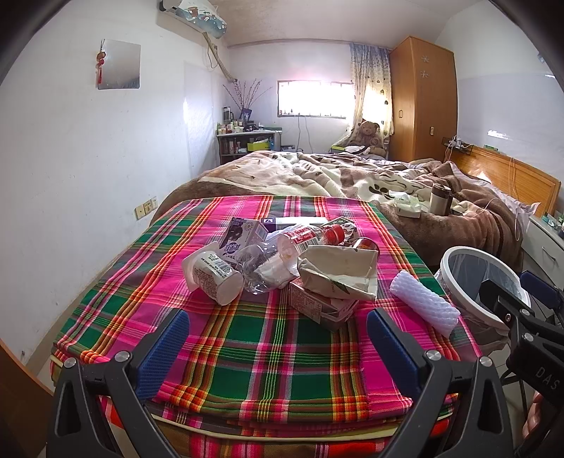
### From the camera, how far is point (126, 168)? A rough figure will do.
107 cm

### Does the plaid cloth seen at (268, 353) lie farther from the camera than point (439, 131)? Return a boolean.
false

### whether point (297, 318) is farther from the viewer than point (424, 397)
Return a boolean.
true

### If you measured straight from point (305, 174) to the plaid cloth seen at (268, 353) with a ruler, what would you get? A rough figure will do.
95 cm

